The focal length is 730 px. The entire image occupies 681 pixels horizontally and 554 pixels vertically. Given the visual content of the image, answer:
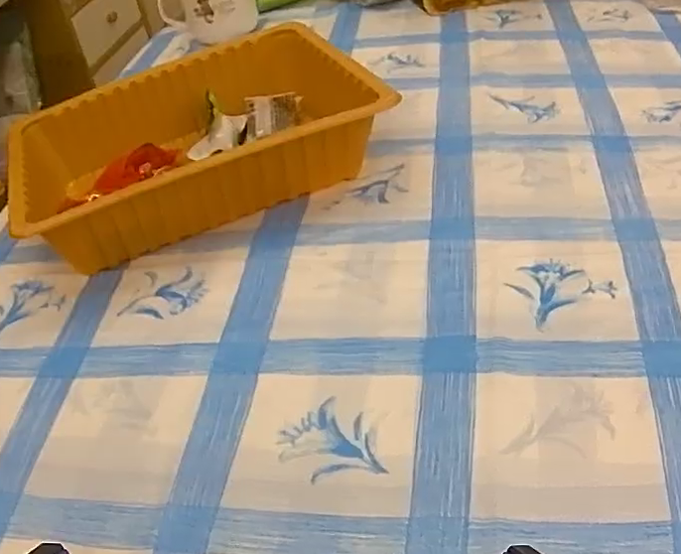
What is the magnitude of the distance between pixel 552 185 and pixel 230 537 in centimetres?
32.6

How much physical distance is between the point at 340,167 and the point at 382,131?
0.273ft

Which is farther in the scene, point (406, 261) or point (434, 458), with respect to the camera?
point (406, 261)

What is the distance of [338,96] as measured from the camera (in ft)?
1.874

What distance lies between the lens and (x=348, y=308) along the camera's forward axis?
0.435 metres

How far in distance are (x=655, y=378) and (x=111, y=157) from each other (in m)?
0.477

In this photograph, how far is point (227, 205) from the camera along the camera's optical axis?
1.674ft

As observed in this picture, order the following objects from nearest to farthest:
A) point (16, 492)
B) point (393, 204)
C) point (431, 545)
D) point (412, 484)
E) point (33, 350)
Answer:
point (431, 545) < point (412, 484) < point (16, 492) < point (33, 350) < point (393, 204)

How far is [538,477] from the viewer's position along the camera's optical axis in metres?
0.328

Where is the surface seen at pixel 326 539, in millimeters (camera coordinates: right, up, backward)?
(-6, -117, -318)

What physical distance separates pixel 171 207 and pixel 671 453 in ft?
1.126

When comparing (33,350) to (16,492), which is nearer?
(16,492)

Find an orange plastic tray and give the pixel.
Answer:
[338,98]

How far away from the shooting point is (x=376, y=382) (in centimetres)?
38.9

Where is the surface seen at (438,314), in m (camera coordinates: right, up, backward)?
(0.056, -0.021, -0.421)

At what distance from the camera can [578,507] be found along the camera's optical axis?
311 millimetres

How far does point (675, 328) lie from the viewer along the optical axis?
0.386 metres

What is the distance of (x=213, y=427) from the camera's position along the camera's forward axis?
381 mm
